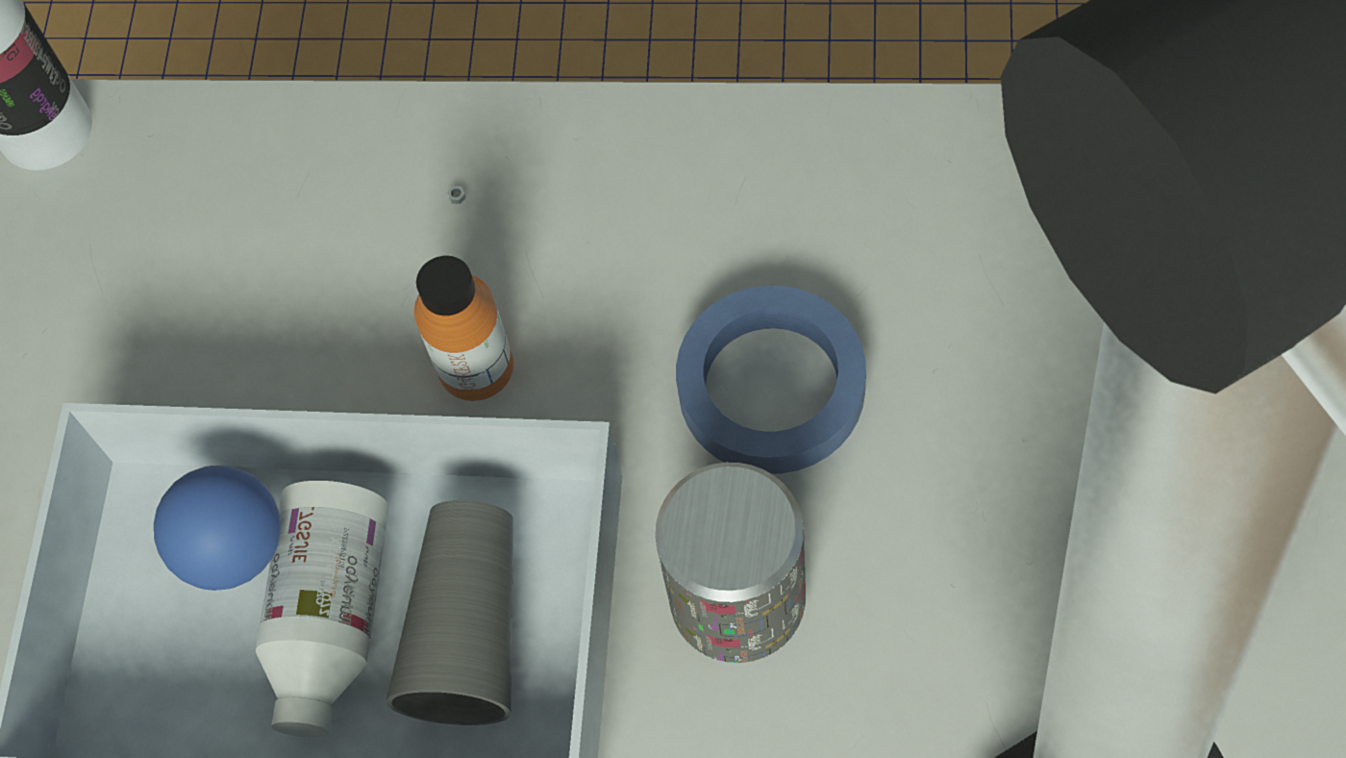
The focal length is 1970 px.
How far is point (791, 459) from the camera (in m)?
1.09
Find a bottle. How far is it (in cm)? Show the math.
Pixel: (320, 599)
Edge pixels: (299, 736), (336, 482)
Size in the image = sqrt((336 - 299)^2 + (736 - 482)^2) = 257 px
Actual size ≈ 13.5 cm
Depth = focal length * actual size / size in the image = 1970 * 13.5 / 257 = 103.5 cm
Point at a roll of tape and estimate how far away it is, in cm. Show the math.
Pixel: (760, 315)
Edge pixels: (676, 379), (865, 379)
Size in the image = 865 - 676 = 189 px
Actual size ≈ 10.6 cm
Depth = focal length * actual size / size in the image = 1970 * 10.6 / 189 = 110.5 cm
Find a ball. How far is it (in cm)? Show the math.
Pixel: (216, 527)
Edge pixels: (154, 528), (280, 528)
Size in the image = 280 - 154 = 126 px
Actual size ≈ 6.4 cm
Depth = focal length * actual size / size in the image = 1970 * 6.4 / 126 = 100.1 cm
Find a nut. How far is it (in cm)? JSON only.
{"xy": [456, 190], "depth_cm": 119.8}
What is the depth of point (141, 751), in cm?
106.1
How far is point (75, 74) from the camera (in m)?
2.07
